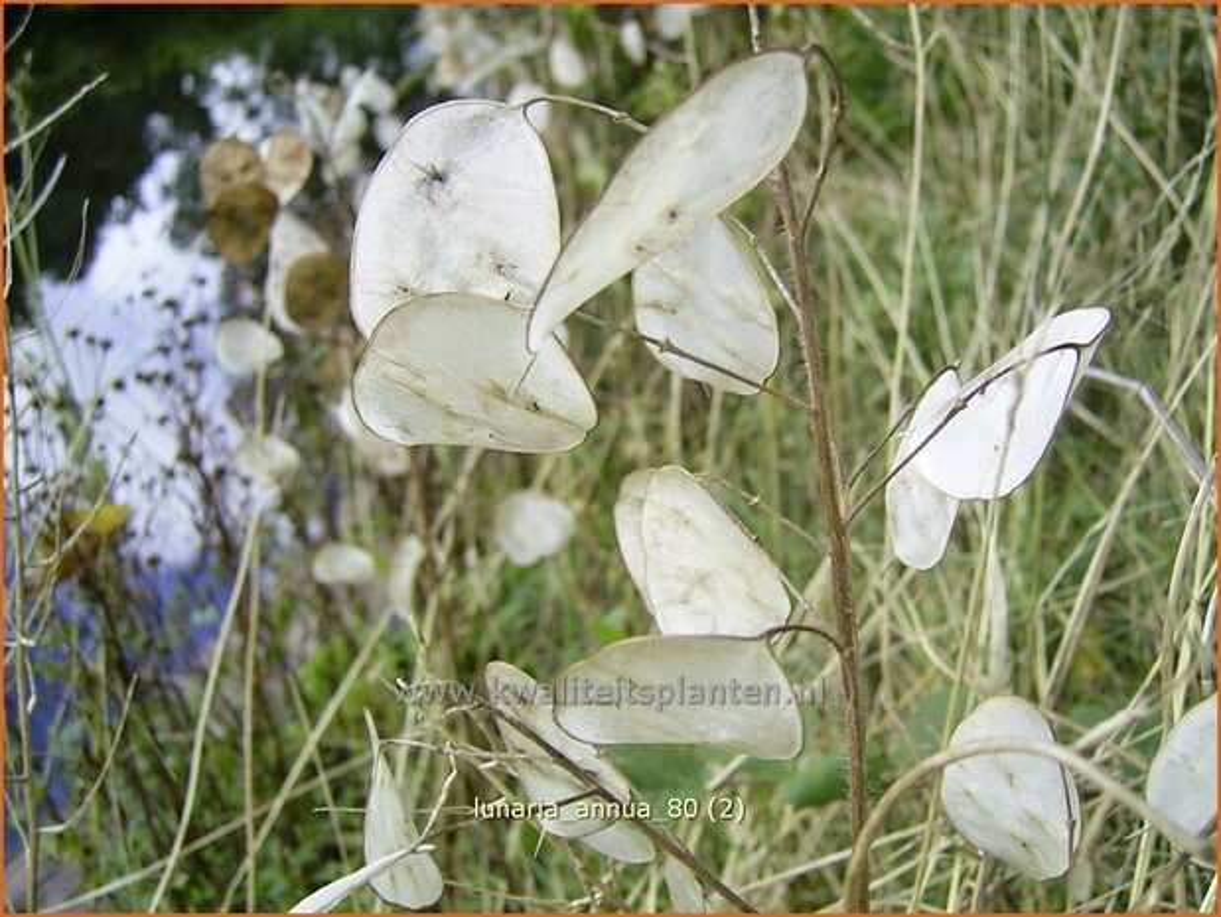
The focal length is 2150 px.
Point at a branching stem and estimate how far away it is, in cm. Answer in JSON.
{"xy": [831, 480], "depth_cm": 28.7}
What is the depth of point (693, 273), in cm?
29.5
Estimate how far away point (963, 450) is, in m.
0.289
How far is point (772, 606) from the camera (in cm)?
29.5
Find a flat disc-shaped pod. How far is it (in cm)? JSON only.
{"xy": [679, 178], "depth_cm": 25.3}
